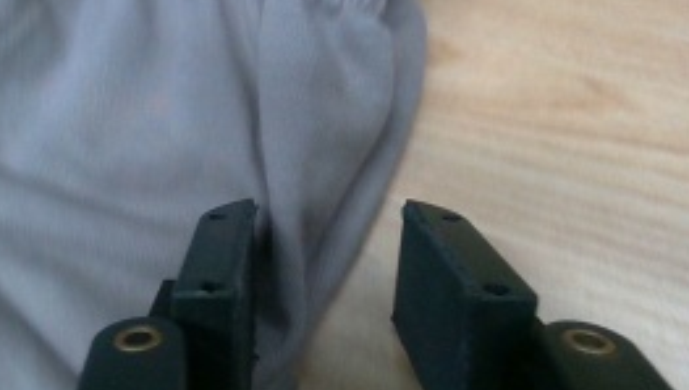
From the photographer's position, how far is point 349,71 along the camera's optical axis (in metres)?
0.121

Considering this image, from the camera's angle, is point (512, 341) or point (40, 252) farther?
point (40, 252)

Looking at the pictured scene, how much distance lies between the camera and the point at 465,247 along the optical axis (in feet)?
0.270

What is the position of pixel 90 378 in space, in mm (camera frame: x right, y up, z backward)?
(-28, -20, -59)

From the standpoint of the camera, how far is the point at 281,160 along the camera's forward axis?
105mm

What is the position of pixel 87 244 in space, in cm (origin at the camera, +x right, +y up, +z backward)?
(-4.7, -0.9, -9.9)

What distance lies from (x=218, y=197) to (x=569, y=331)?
6.3 centimetres

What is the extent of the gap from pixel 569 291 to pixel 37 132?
0.114 m

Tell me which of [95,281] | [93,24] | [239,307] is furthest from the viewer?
[93,24]

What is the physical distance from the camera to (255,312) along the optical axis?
89mm

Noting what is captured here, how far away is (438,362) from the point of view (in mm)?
80

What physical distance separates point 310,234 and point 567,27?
0.287ft

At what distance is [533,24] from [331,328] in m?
0.091

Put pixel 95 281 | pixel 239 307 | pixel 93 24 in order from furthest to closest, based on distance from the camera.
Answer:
pixel 93 24, pixel 95 281, pixel 239 307

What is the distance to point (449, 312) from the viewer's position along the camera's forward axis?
0.253 feet

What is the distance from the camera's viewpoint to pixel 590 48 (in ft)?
0.467

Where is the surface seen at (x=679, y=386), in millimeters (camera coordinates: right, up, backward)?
(59, -34, -108)

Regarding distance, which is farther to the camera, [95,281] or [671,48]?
[671,48]

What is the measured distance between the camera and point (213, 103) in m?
0.119

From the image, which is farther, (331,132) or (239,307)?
(331,132)

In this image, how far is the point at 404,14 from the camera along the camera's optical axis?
5.45 inches

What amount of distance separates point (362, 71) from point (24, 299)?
0.259ft
